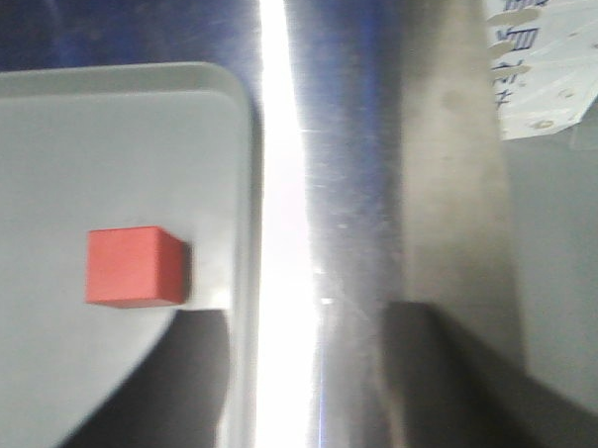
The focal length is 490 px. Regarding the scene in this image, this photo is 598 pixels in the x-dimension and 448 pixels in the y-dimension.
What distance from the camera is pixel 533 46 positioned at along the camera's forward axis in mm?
796

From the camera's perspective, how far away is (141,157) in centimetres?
29.0

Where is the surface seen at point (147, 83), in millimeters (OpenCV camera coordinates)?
(-91, -85, 295)

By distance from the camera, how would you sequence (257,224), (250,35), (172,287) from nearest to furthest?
(172,287) → (257,224) → (250,35)

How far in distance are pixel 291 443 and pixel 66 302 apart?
14.2 centimetres

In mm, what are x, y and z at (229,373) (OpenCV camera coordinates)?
(-17, 36, 121)

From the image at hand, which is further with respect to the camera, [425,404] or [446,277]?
[446,277]

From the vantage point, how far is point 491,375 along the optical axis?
3.32 inches

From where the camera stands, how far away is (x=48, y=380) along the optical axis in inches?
10.49

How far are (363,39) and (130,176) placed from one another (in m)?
0.164

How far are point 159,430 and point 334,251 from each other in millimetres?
190

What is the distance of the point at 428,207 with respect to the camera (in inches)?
10.61

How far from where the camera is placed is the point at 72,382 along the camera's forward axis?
0.265m

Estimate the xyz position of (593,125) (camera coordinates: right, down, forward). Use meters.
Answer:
(0.650, -0.219, 1.094)

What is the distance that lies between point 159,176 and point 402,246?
0.143 metres

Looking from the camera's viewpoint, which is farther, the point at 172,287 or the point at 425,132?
the point at 425,132

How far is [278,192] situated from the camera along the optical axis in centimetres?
28.1

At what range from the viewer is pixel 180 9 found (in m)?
0.319

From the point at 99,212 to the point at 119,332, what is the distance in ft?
0.229

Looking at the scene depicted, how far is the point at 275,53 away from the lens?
0.998 feet

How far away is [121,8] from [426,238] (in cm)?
24.6

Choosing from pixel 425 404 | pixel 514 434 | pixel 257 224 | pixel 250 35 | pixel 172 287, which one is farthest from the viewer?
pixel 250 35
